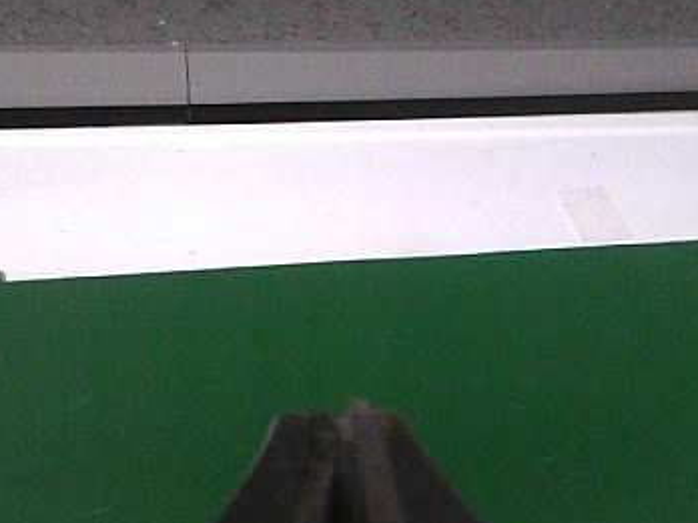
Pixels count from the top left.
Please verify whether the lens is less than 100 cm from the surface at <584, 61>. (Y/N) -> Y.
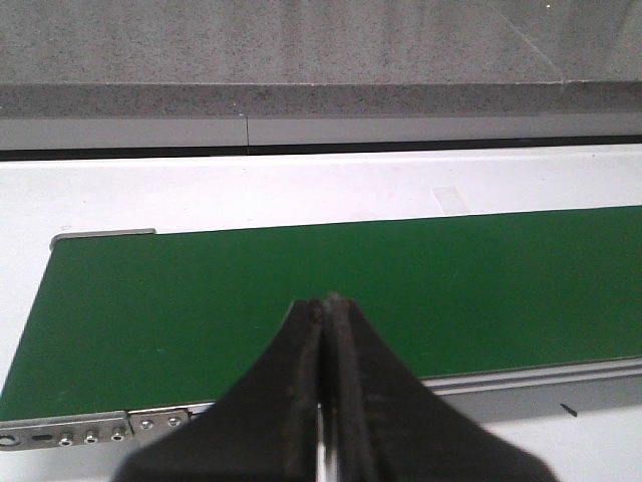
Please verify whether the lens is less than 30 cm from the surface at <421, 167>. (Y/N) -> N.
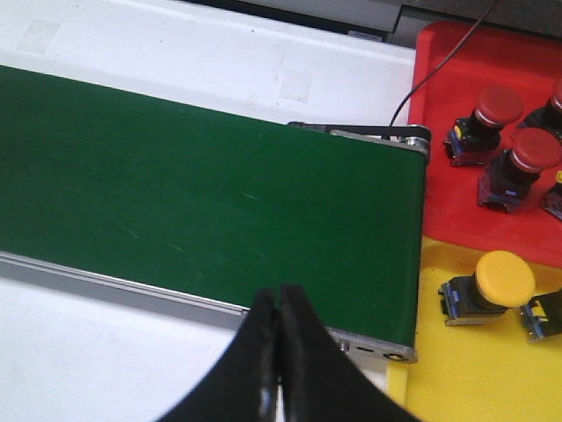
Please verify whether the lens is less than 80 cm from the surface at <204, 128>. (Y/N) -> Y.
